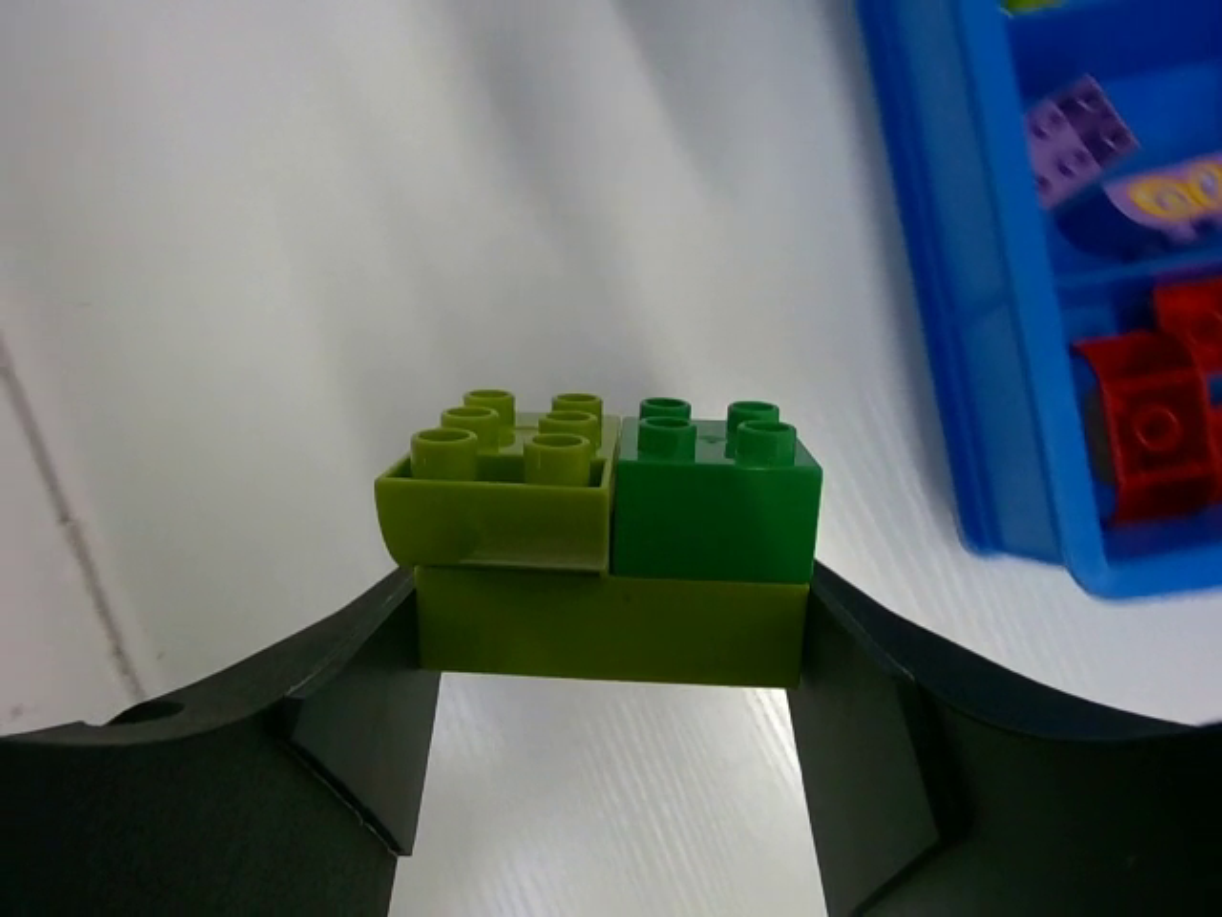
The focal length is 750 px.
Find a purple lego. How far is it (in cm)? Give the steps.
Location: (1079, 138)
Opposite edges: (1043, 102), (1095, 180)
Size in pixels = sqrt((1095 - 1043)**2 + (180 - 102)**2) = 94 px
Real size ~ 3.3 cm
Distance from the camera = focal length * real size / size in pixels = 750 * 3.3 / 94 = 26.3 cm
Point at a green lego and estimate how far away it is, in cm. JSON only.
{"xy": [715, 495], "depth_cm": 11.4}
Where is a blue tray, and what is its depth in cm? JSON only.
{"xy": [1007, 291], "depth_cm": 20.5}
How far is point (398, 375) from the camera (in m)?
0.291
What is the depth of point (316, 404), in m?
0.292
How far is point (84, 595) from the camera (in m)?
0.290
